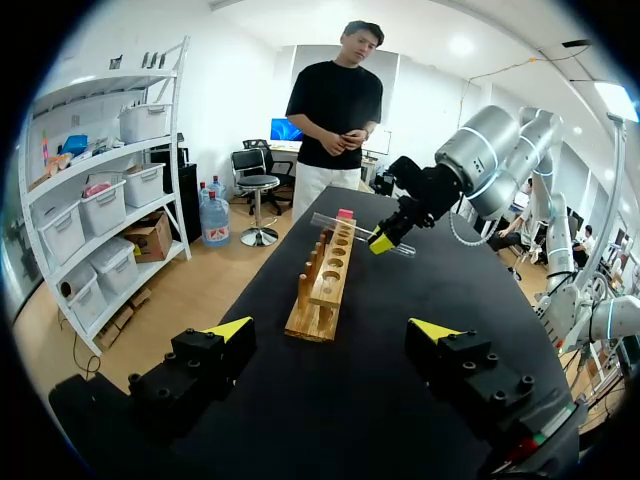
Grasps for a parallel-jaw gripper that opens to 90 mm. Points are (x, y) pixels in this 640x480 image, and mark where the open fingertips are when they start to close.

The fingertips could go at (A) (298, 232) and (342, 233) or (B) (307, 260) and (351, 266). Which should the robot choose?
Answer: B

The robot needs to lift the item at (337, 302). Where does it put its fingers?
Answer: [[305, 258], [353, 265]]

